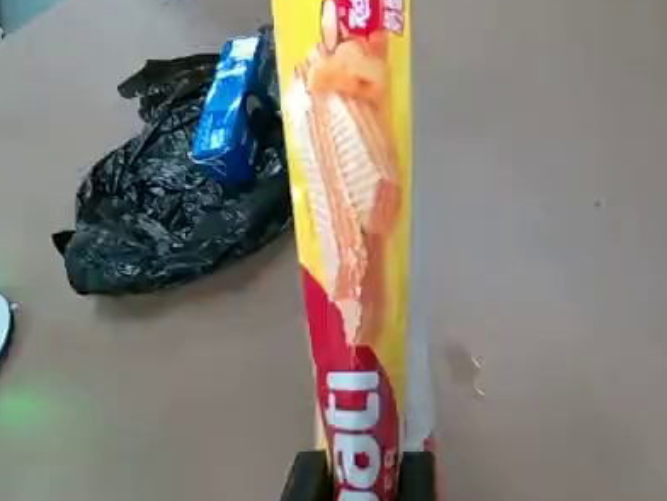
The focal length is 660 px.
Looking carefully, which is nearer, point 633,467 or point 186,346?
point 633,467

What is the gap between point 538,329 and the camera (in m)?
0.554

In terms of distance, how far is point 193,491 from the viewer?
24.45 inches

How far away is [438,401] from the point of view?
22.11 inches

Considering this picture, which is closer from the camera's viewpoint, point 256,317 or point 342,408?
point 342,408

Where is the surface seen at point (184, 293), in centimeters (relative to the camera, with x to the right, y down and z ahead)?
(-16.1, 4.8, 74.5)

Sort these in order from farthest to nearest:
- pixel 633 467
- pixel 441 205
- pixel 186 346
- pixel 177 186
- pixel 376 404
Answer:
pixel 177 186 → pixel 186 346 → pixel 441 205 → pixel 633 467 → pixel 376 404

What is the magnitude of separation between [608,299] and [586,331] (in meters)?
0.035

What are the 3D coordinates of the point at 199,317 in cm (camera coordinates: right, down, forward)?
(-14.0, 7.1, 72.0)

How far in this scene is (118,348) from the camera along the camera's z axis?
747 mm

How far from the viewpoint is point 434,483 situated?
0.132m

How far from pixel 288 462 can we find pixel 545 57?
494mm

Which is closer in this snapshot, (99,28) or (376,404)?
(376,404)

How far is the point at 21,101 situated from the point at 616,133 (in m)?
0.914

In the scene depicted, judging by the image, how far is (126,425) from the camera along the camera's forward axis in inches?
27.21

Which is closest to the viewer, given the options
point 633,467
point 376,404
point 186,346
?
point 376,404

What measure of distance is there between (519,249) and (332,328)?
510 millimetres

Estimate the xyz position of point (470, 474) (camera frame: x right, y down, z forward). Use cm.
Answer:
(11.0, 18.0, 52.0)

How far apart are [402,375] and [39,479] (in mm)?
690

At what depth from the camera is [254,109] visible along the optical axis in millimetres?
780

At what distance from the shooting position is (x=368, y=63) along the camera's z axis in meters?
0.105

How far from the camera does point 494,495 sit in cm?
50.5

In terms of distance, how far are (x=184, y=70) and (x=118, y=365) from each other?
1.306ft
